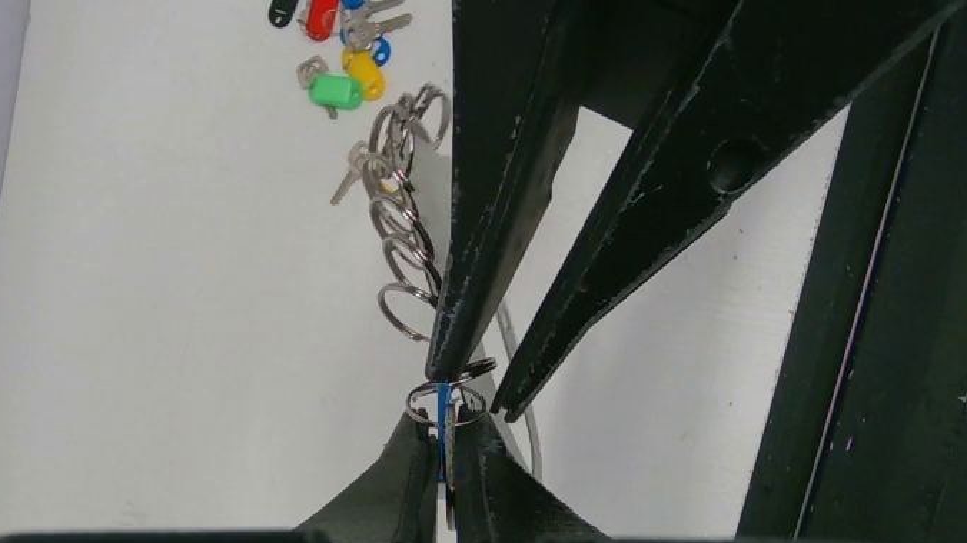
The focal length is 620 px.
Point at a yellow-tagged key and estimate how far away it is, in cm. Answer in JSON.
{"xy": [364, 72], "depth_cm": 46.3}
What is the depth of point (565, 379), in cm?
42.6
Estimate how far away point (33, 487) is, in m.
0.598
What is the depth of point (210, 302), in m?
0.521
